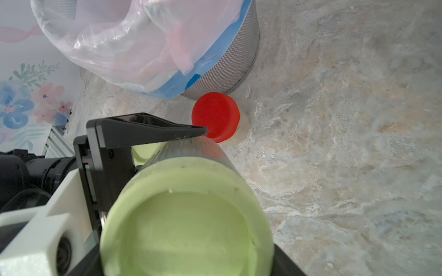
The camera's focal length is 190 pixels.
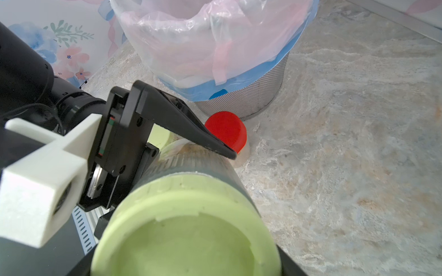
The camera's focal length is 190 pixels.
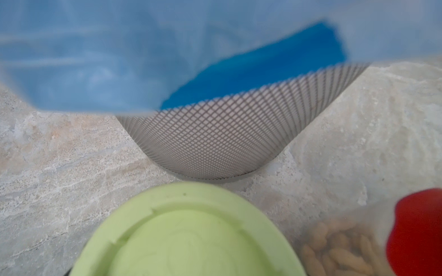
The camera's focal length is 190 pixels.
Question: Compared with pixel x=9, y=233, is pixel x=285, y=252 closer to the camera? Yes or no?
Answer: Yes.

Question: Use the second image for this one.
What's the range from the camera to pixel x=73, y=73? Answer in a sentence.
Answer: Its depth is about 60.9 cm.

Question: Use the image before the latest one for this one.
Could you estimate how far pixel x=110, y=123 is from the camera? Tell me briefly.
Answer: Around 12.9 cm.

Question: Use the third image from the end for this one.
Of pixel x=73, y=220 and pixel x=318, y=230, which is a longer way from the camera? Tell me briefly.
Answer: pixel x=318, y=230

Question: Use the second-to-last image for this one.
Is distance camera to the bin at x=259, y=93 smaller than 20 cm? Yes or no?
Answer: No.

